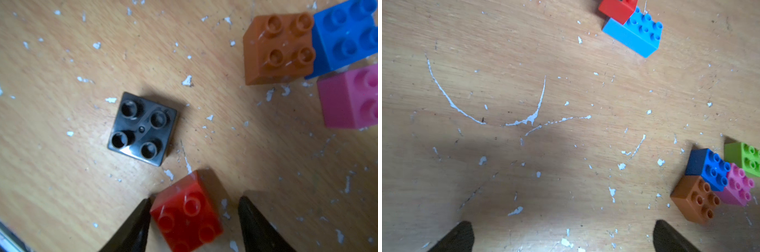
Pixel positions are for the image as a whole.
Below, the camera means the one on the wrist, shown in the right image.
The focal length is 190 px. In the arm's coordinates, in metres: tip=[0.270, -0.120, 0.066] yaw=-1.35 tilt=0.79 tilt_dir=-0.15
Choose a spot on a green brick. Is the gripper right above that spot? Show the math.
Green brick: pixel (746, 158)
Spot straight below the gripper: (533, 209)
Offset right in the image ≈ 0.246 m
Offset up in the image ≈ 0.042 m
Image right, in the arm's axes = (cos(yaw), sin(yaw)) = (cos(-1.35), sin(-1.35)) = (0.219, -0.976)
Image up, in the arm's axes = (-sin(yaw), cos(yaw)) = (0.976, 0.219)
Move = offset right · image right + offset up · image up = 0.246 · (0.219, -0.976) + 0.042 · (0.976, 0.219) = (0.095, -0.231) m
New position = tip + move = (0.270, -0.120) + (0.095, -0.231) = (0.365, -0.351) m
Length of the move = √(0.095² + (-0.231)²) = 0.250 m
Lined up (within 0.02 m)? 0.250 ≥ 0.02, so no
